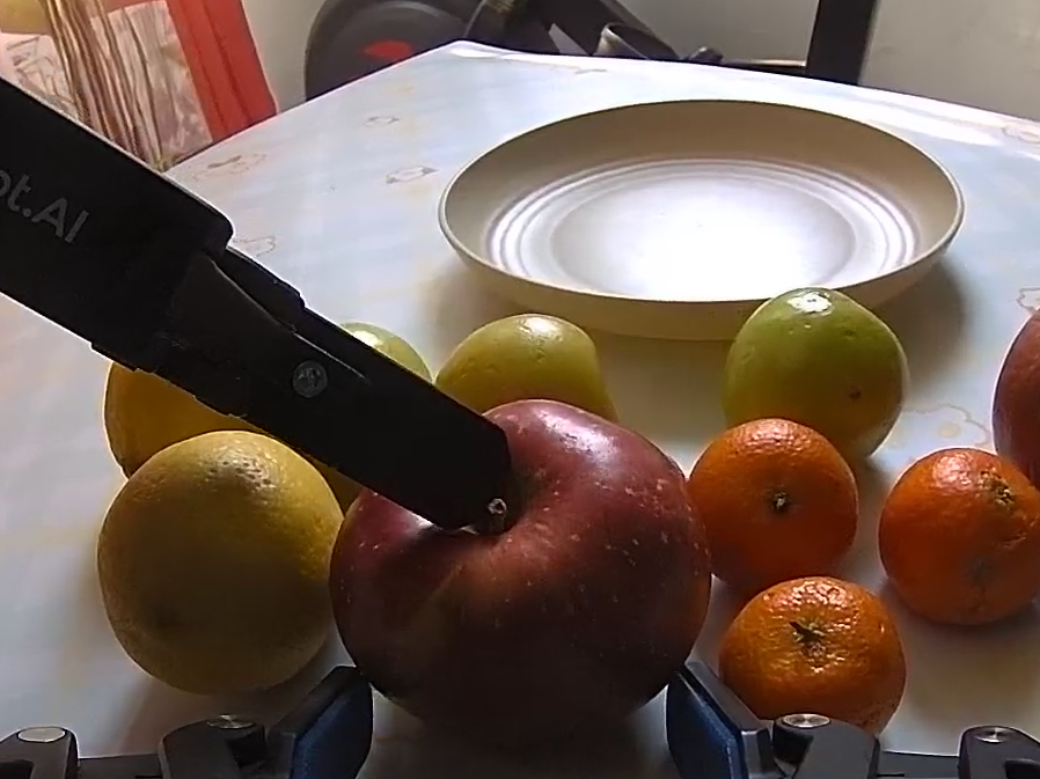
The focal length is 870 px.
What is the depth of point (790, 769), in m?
0.09
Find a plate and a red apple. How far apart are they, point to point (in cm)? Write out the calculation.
Plate: pixel (646, 220), depth ≈ 33.1 cm
Red apple: pixel (531, 632), depth ≈ 11.2 cm
Difference in the image plane ≈ 13.2 cm
Depth difference = 33.1 − 11.2 = 21.9 cm
Straight-line distance = √(difference in the image plane² + depth difference²) = √(13.2² + 21.9²) = 25.6 cm
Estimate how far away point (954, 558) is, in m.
0.16
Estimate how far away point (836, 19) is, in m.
0.76
